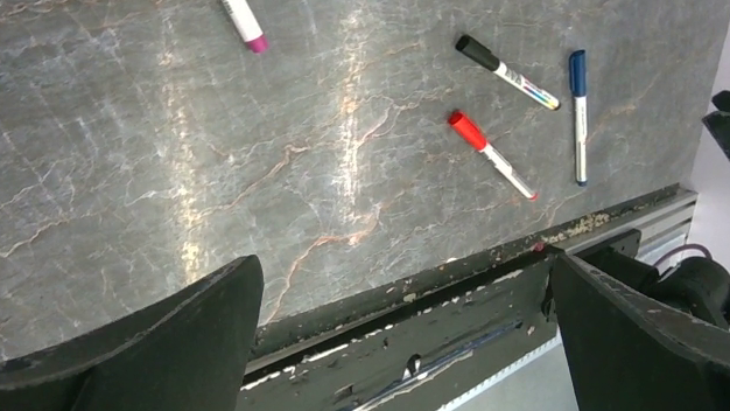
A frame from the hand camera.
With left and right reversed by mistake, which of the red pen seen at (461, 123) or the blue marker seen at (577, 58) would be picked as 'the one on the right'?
The red pen.
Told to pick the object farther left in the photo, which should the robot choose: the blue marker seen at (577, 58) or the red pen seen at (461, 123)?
The red pen.
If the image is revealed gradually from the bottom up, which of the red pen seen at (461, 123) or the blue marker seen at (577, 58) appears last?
The blue marker.
